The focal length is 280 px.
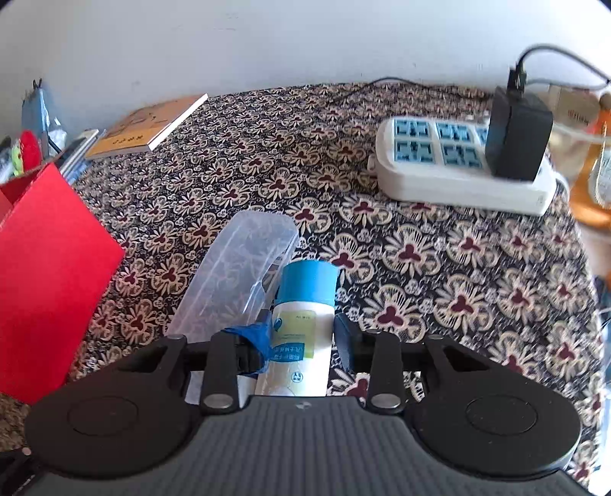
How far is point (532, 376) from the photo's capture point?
0.404ft

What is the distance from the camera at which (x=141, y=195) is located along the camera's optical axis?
0.317 metres

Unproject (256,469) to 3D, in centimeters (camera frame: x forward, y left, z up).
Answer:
(3.8, 0.8, -3.9)

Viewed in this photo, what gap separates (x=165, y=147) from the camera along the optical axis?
38.8 centimetres

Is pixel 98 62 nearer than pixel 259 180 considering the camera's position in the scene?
No

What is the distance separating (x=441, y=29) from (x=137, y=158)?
51.4 cm

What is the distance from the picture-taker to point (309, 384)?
11.8 cm

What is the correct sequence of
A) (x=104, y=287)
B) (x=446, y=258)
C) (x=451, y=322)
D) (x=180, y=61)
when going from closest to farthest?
(x=451, y=322)
(x=446, y=258)
(x=104, y=287)
(x=180, y=61)

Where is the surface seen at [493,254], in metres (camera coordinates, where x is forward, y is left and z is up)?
(0.181, -0.143, -0.004)

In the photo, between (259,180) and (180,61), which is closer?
(259,180)

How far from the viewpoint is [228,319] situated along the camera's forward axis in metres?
0.164

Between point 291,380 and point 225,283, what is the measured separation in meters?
0.085

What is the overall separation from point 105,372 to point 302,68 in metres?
0.487

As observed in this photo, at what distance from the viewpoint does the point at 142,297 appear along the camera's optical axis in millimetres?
219

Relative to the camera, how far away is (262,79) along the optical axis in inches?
17.30

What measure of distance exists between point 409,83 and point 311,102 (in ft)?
0.529

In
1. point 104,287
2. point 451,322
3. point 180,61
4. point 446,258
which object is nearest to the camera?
point 451,322

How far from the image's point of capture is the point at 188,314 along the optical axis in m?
0.170

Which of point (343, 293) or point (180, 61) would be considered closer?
point (343, 293)

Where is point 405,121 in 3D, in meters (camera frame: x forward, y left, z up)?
(0.244, -0.098, 0.123)

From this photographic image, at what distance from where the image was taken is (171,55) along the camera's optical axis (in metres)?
0.425

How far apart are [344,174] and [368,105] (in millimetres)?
155

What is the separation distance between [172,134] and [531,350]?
53.0 centimetres
